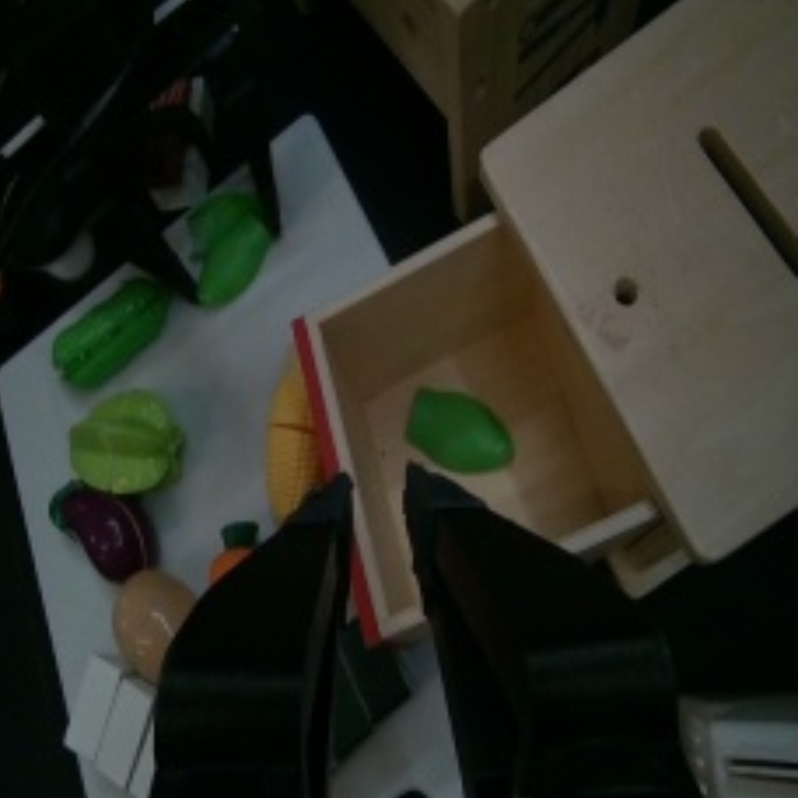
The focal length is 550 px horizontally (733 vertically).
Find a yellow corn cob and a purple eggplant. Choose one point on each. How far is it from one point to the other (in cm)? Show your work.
Yellow corn cob: pixel (292, 449), depth ~ 29.0 cm
Purple eggplant: pixel (117, 537), depth ~ 30.7 cm
Offset in the image plane ~ 10.7 cm
Depth offset = 30.7 - 29.0 = 1.7 cm
Straight-line distance = sqrt(offset in the image plane**2 + depth offset**2) = sqrt(10.7**2 + 1.7**2) = 10.8 cm
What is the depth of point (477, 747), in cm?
10.4
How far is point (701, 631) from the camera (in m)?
0.263
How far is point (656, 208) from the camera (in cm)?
21.2
